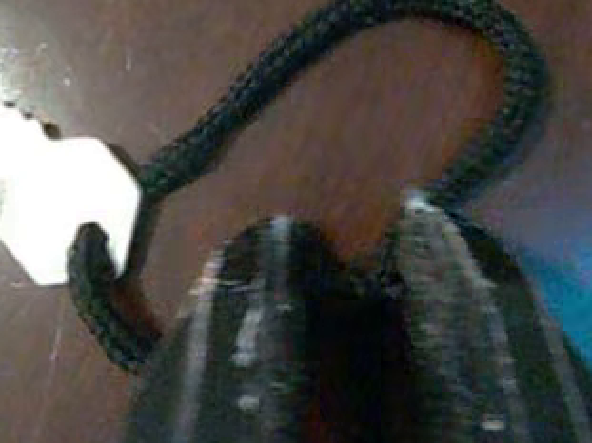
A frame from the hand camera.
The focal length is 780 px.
[INFO] the spot at x=44, y=175 z-depth: 12.2 cm
[INFO] range to the spot at x=343, y=301: 10.8 cm
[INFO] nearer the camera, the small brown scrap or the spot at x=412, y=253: not visible
[INFO] Euclidean the spot at x=393, y=118–the silver key at x=59, y=217: 5.4 cm
